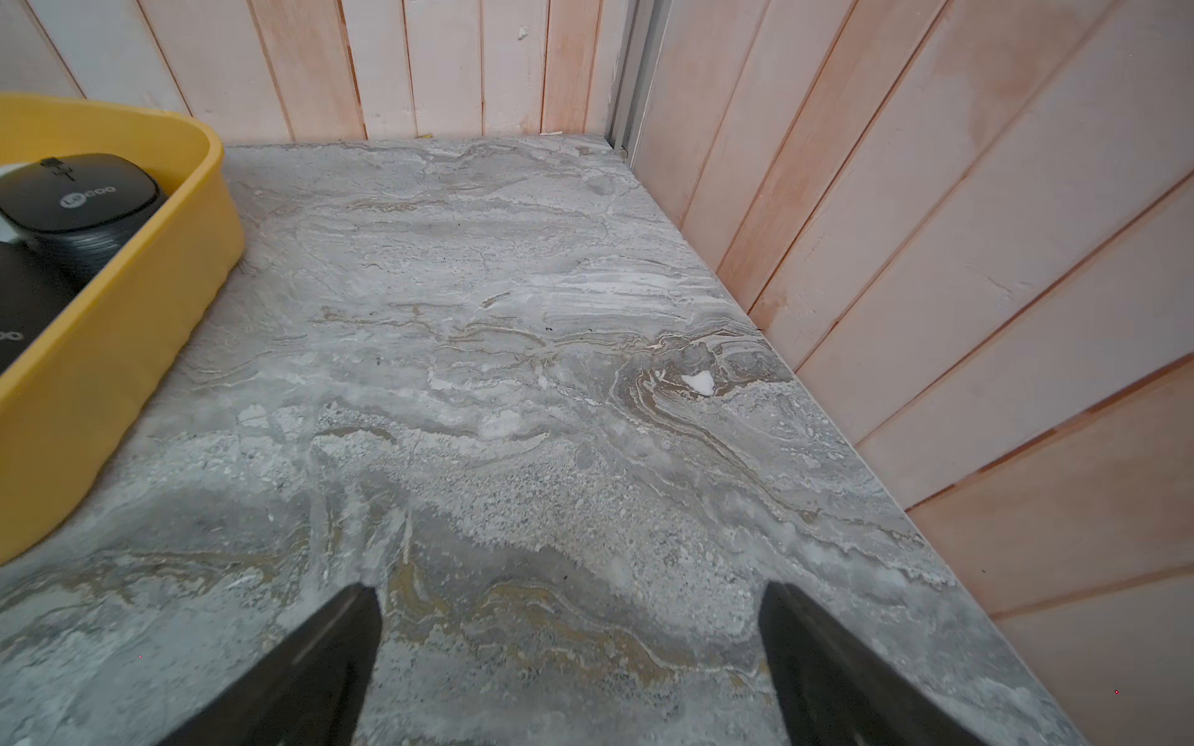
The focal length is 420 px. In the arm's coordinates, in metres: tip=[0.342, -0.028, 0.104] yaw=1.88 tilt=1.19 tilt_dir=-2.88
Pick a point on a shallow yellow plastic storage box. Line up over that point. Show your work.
Shallow yellow plastic storage box: pixel (81, 382)
Where the gripper would land: (545, 675)
Error right in the image ≈ -0.189 m
Error up in the image ≈ 0.077 m
Image right, in the arm's axes = (cos(yaw), sin(yaw)) = (cos(1.88), sin(1.88)) = (-0.304, 0.953)
Image up, in the arm's axes = (-sin(yaw), cos(yaw)) = (-0.953, -0.304)
Move = error right × image right + error up × image up = -0.189 × (-0.304, 0.953) + 0.077 × (-0.953, -0.304) = (-0.016, -0.204) m
Goal = tip + move = (0.342, -0.028) + (-0.016, -0.204) = (0.326, -0.232) m
Length of the move = √((-0.016)² + (-0.204)²) = 0.205 m
Lined up to begin with (within 0.02 m)? 0.205 ≥ 0.02, so no
